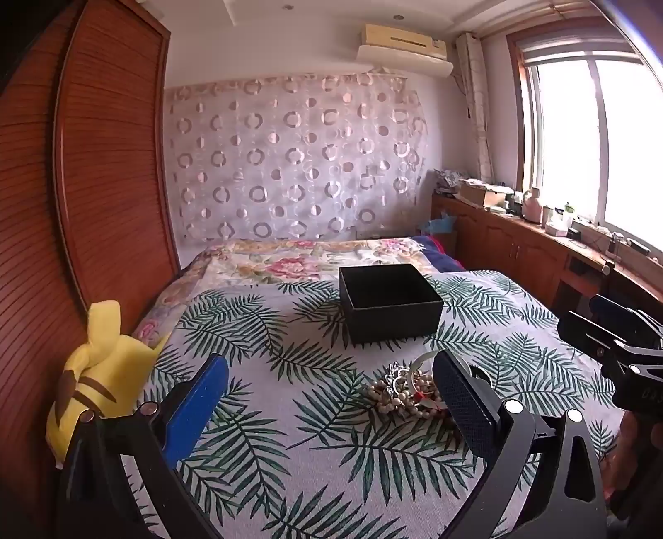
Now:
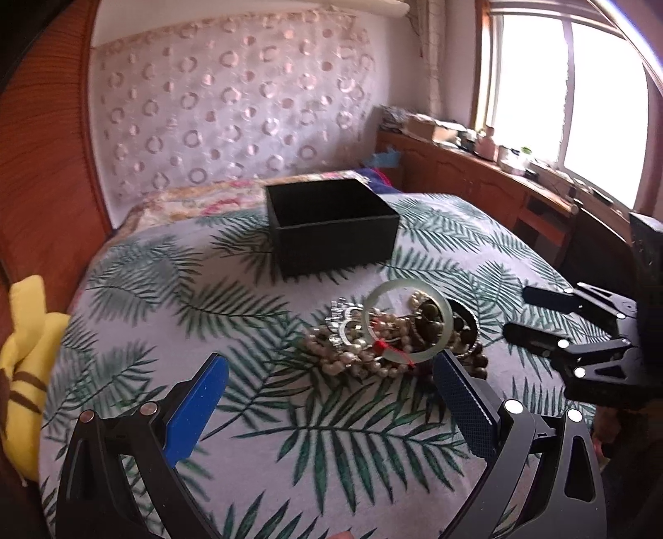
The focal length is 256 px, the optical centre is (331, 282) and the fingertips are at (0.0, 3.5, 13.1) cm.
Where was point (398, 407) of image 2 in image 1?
[427, 438]
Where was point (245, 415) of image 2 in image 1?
[321, 435]
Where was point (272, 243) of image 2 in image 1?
[343, 315]
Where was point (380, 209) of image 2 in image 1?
[429, 294]
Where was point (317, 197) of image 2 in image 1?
[380, 279]
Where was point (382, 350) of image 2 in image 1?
[420, 399]
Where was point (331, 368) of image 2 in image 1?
[384, 408]
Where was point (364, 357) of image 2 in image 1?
[407, 403]
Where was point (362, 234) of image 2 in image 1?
[414, 315]
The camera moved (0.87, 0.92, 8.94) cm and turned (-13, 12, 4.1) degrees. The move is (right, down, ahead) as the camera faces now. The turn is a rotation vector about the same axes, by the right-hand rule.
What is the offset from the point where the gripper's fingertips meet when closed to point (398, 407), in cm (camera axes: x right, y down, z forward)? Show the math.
In image 1: (427, 438)
Lens distortion: too large to triangulate
Estimated depth: about 15.6 cm
Right of the camera: about 4.6 cm
Down from the camera: about 8.6 cm
From the fingertips = (right, down, depth) - fingertips = (4.6, 8.6, 15.6) - (0.0, 3.5, 13.1) = (4.6, 5.1, 2.5) cm
Would the fingertips close on that exact spot? no
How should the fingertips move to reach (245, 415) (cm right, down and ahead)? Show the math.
In image 1: (321, 435)
Lens distortion: too large to triangulate
Estimated depth: about 14.6 cm
Right of the camera: about -5.7 cm
Down from the camera: about 8.8 cm
From the fingertips = (right, down, depth) - fingertips = (-5.7, 8.8, 14.6) - (0.0, 3.5, 13.1) = (-5.7, 5.3, 1.5) cm
Would the fingertips close on that exact spot? no
